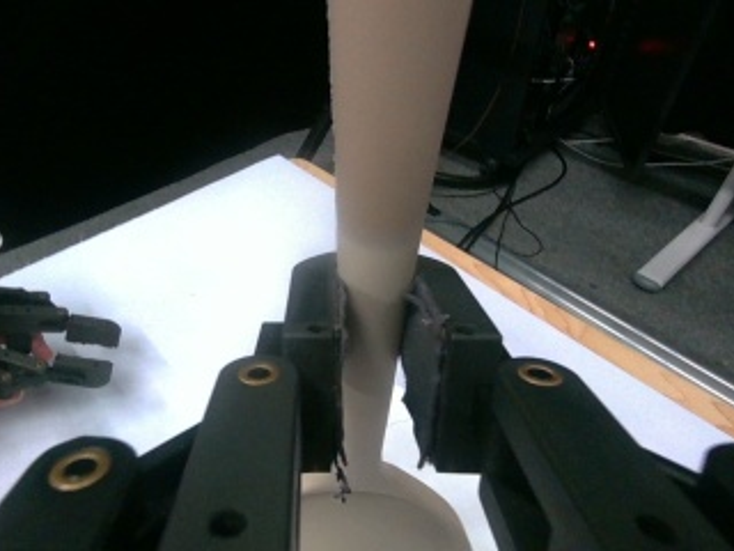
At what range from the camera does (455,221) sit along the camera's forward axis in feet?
5.14

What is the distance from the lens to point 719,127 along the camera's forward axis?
5.850 ft

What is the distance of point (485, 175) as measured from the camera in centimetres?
167.3

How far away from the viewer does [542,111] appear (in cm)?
165.7

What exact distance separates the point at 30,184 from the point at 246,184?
0.59 m

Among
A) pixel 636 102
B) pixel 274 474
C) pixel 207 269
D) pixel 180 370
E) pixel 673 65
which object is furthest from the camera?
pixel 636 102

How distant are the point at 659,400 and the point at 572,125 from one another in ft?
5.60

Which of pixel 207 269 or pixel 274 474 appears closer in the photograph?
pixel 274 474

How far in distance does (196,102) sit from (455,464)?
1193 mm

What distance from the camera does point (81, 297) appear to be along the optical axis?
0.47 meters

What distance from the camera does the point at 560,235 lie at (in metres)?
1.53

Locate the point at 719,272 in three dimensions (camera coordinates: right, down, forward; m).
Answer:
(0.943, -0.009, 1.431)

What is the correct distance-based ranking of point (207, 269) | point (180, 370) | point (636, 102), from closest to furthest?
point (180, 370), point (207, 269), point (636, 102)

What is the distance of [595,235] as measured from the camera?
1.53m

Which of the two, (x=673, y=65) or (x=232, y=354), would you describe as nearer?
(x=232, y=354)

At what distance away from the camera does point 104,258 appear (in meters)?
0.51

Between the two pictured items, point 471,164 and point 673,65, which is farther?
point 471,164

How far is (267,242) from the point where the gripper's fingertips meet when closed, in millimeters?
441

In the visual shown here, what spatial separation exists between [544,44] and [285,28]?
2.500ft

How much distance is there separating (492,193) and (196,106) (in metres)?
0.98

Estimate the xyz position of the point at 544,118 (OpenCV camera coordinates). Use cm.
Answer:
(58.1, -51.9, 170.1)

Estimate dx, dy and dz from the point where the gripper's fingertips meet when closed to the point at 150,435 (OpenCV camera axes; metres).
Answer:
(-0.166, 0.117, 0.258)

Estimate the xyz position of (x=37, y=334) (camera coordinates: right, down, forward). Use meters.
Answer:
(-0.265, 0.047, 0.377)

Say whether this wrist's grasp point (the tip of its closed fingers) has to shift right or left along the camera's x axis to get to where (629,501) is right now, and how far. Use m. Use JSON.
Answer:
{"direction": "right", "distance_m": 0.028}

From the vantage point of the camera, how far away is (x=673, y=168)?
179.8cm

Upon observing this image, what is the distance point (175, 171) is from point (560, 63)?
1242mm

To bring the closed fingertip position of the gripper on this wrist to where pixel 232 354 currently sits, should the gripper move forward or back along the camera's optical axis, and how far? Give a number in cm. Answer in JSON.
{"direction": "forward", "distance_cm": 31.7}
